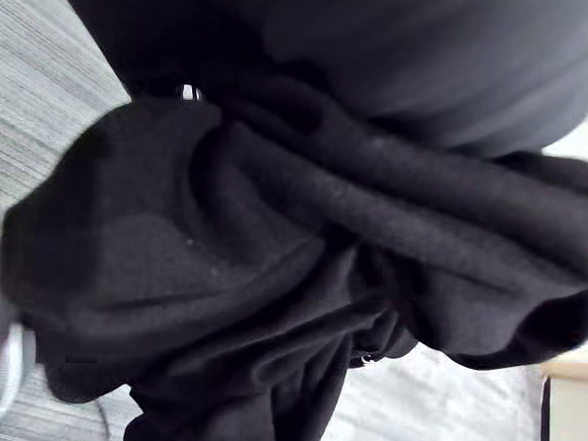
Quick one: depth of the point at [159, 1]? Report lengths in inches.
Estimated at 2.5 in.

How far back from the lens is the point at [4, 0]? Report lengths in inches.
Somewhere near 20.0 in.

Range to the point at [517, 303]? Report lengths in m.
The point at [517, 303] sits about 0.064 m away.

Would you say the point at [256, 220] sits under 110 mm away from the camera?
yes

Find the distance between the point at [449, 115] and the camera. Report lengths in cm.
About 5.6 cm.

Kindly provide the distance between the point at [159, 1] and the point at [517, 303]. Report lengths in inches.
I'd say 3.9 in.

